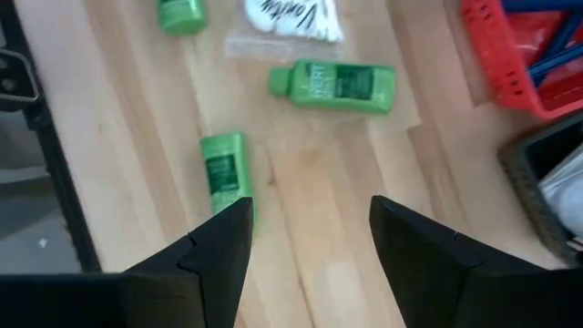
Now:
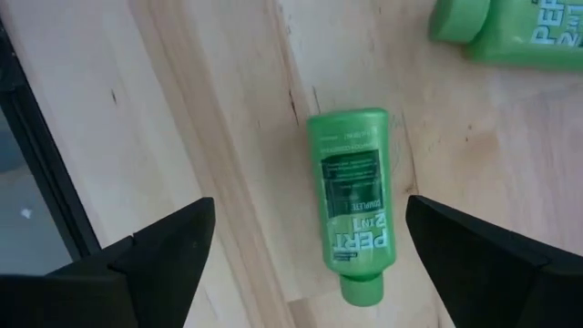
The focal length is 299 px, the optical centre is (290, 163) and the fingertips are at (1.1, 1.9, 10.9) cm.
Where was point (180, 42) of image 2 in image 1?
[138, 98]
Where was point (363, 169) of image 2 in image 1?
[227, 165]
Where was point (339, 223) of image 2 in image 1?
[216, 197]
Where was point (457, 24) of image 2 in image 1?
[275, 86]
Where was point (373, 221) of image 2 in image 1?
[234, 196]
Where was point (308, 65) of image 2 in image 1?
[209, 110]
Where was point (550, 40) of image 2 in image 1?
[320, 94]
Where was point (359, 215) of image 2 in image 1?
[226, 192]
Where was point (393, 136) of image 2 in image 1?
[258, 149]
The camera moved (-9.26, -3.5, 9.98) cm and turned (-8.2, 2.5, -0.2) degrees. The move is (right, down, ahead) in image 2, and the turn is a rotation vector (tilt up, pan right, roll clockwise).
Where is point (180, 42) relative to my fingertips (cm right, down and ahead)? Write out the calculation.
In image 1: (138, 98)
Lens distortion: small
Corrected for the turn = (138, 98) rotated by (8.2, -2.5, 0.2) degrees = (114, 49)
Shift in x = 114 − 180 = -66 px
Pixels from centre = 114 − 290 = -176 px
Depth = (focal length × move right − pixels from centre × move ahead) ÷ shift = (299 × (-9.26) − (-176) × 9.98) ÷ (-66) = (-2768.74 − (-1756.48)) ÷ (-66) = -1012.26 ÷ (-66) = 15.3 cm
Right of the camera = (x − centre x) × depth ÷ focal length = (180 − 290) × 15.3 ÷ 299 = -5.6 cm
Down from the camera = (y − centre y) × depth ÷ focal length = (42 − 163) × 15.3 ÷ 299 = -6.2 cm
From the fingertips = (right, down, depth) − fingertips = (-5.6, -6.2, 15.3) − (1.1, 1.9, 10.9) = (-6.7, -8.1, 4.4) cm
Would closing now pinch that exact spot? no
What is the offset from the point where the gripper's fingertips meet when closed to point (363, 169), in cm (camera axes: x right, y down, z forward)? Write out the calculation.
In image 1: (227, 165)
Lens distortion: small
Corrected for the turn = (227, 165) rotated by (8.2, -2.5, 0.2) degrees = (213, 121)
Shift in x = 213 − 363 = -150 px
Pixels from centre = 213 − 290 = -77 px
Depth = (focal length × move right − pixels from centre × move ahead) ÷ shift = (299 × (-9.26) − (-77) × 9.98) ÷ (-150) = (-2768.74 − (-768.46)) ÷ (-150) = -2000.28 ÷ (-150) = 13.3 cm
Right of the camera = (x − centre x) × depth ÷ focal length = (363 − 290) × 13.3 ÷ 299 = 3.2 cm
Down from the camera = (y − centre y) × depth ÷ focal length = (169 − 163) × 13.3 ÷ 299 = 0.3 cm
From the fingertips = (right, down, depth) − fingertips = (3.2, 0.3, 13.3) − (1.1, 1.9, 10.9) = (2.1, -1.6, 2.4) cm
Would closing now pinch that exact spot? no
